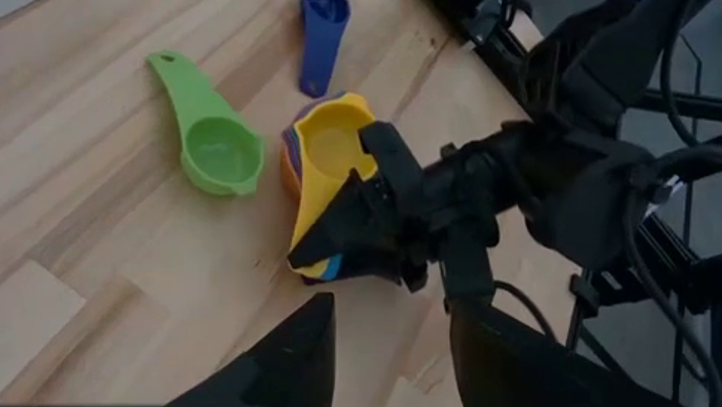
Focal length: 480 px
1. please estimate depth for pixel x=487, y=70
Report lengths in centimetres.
I'd estimate 65.8 cm.
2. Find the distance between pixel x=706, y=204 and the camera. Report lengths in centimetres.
I'd estimate 331.1 cm.
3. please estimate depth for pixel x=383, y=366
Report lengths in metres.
The camera is 0.407 m from pixel x=383, y=366.
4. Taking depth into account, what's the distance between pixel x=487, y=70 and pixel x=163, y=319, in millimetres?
Close to 522 mm.
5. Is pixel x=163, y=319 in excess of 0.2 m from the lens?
yes
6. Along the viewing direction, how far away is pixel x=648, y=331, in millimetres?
That's 2564 mm.
